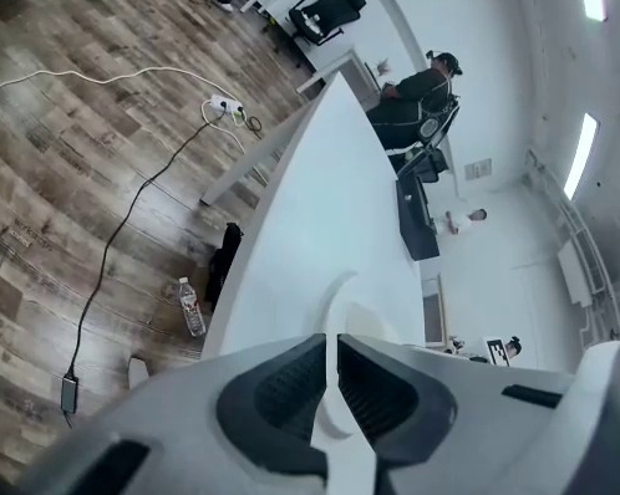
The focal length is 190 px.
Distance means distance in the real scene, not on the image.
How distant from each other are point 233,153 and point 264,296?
1.087 meters

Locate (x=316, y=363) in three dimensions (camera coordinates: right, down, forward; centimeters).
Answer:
(0.3, 6.2, 9.1)

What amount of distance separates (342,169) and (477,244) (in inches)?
140.36

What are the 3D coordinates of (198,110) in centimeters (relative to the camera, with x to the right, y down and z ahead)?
(-60.6, -71.7, 79.9)

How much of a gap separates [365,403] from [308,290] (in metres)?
0.085

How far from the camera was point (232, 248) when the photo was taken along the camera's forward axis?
0.758m

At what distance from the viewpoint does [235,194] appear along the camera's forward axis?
942 mm

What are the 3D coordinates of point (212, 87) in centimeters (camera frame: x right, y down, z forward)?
(-60.6, -93.9, 86.3)

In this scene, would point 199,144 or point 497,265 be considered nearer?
point 199,144

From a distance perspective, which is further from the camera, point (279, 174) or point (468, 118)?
point (468, 118)

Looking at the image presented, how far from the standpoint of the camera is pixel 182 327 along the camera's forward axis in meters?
0.632

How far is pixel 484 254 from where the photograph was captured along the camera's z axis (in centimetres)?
233.6

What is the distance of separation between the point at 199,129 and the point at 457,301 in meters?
3.519

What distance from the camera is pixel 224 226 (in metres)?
0.871

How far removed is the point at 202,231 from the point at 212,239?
5.5 cm

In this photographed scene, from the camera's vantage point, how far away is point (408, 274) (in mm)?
429

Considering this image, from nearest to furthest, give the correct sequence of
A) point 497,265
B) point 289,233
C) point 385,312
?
point 289,233
point 385,312
point 497,265

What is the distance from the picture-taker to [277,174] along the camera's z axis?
6.05 inches

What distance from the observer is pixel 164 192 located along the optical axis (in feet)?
2.192

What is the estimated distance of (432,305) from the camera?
2640mm

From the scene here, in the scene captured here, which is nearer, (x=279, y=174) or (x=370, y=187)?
(x=279, y=174)

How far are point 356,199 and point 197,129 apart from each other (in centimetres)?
98.6

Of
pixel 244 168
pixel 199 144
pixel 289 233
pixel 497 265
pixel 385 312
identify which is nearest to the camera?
pixel 289 233
